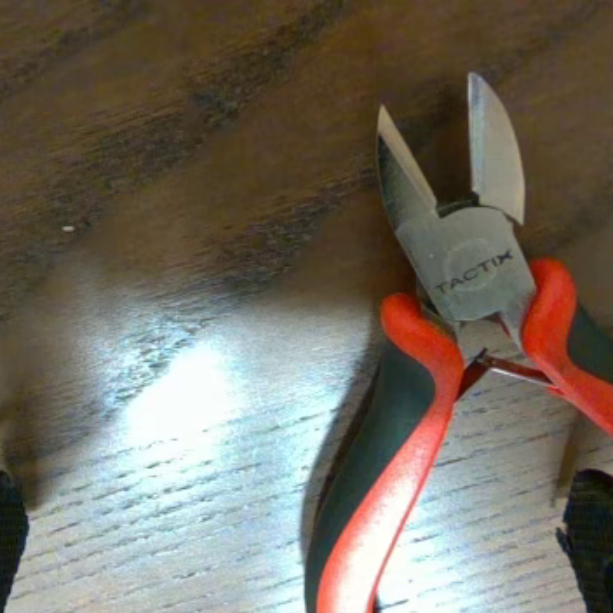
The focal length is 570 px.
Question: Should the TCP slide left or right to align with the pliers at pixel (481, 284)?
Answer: I'd say right.

